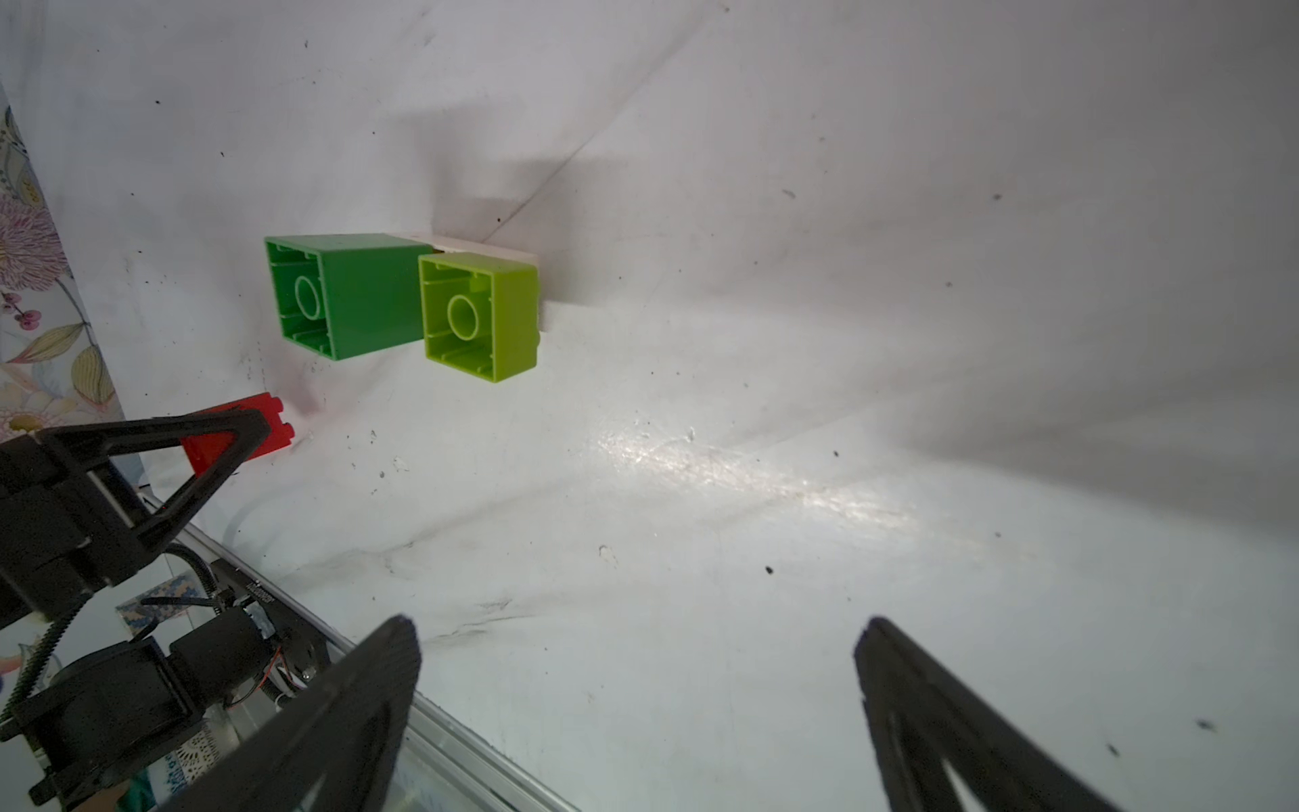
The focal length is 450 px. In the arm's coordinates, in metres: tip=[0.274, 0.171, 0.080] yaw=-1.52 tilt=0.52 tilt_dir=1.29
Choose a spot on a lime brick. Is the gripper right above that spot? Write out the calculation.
Lime brick: at (480, 316)
Where the gripper would land: (738, 494)
Offset right in the picture ≈ -0.070 m
Offset up in the picture ≈ 0.057 m
Picture right, in the arm's axes = (cos(yaw), sin(yaw)) = (cos(-1.52), sin(-1.52)) = (0.051, -0.999)
Picture up, in the arm's axes = (-sin(yaw), cos(yaw)) = (0.999, 0.051)
Move = offset right × picture right + offset up × picture up = -0.070 × (0.051, -0.999) + 0.057 × (0.999, 0.051) = (0.053, 0.073) m
New position = tip + move = (0.274, 0.171) + (0.053, 0.073) = (0.327, 0.244) m
Length of the move = √(0.053² + 0.073²) = 0.090 m
Lined up (within 0.02 m)? 0.090 ≥ 0.02, so no
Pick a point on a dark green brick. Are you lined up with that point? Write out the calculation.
Dark green brick: at (352, 296)
Where the gripper would land: (738, 494)
Offset right in the picture ≈ -0.109 m
Offset up in the picture ≈ 0.062 m
Picture right, in the arm's axes = (cos(yaw), sin(yaw)) = (cos(-1.52), sin(-1.52)) = (0.051, -0.999)
Picture up, in the arm's axes = (-sin(yaw), cos(yaw)) = (0.999, 0.051)
Move = offset right × picture right + offset up × picture up = -0.109 × (0.051, -0.999) + 0.062 × (0.999, 0.051) = (0.056, 0.112) m
New position = tip + move = (0.274, 0.171) + (0.056, 0.112) = (0.330, 0.283) m
Length of the move = √(0.056² + 0.112²) = 0.125 m
Lined up (within 0.02 m)? 0.125 ≥ 0.02, so no
